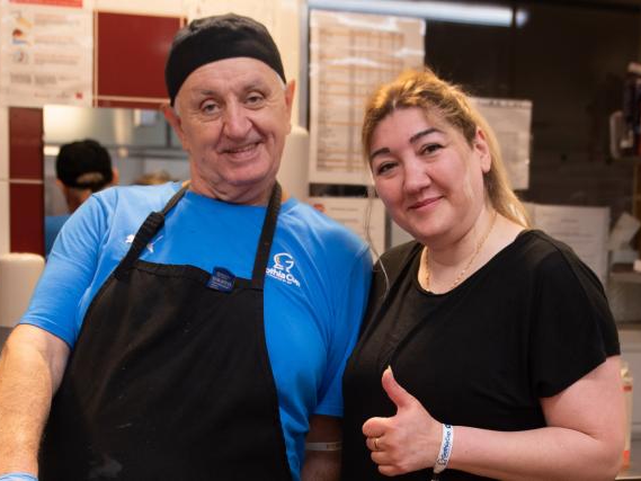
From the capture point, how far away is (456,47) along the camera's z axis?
2570 millimetres

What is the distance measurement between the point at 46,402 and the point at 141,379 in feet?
0.55

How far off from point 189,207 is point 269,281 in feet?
0.75

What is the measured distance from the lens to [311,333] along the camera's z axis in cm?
133

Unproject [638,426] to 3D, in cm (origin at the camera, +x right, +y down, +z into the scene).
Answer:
(121, 71, 264)

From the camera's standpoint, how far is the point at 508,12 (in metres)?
2.64

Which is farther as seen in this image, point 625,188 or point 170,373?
point 625,188

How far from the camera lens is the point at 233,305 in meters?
1.29

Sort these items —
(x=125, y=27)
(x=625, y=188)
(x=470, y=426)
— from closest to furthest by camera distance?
(x=470, y=426) < (x=125, y=27) < (x=625, y=188)

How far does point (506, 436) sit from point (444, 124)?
1.78 feet

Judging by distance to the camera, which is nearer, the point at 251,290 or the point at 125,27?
the point at 251,290

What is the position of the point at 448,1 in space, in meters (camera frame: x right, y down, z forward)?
(0.47, -0.88, 2.54)

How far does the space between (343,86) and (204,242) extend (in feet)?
3.89

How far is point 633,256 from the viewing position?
2706 millimetres

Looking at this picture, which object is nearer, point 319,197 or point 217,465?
point 217,465

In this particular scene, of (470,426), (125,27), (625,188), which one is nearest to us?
(470,426)

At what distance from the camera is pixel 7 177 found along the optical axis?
2102 mm

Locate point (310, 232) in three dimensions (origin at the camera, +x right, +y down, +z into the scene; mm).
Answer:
(-21, -16, 1421)

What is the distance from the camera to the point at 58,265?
130 centimetres

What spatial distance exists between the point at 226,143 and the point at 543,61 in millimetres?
1770

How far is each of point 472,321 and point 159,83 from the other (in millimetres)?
1423

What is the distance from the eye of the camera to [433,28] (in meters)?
2.51

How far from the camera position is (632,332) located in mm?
2629
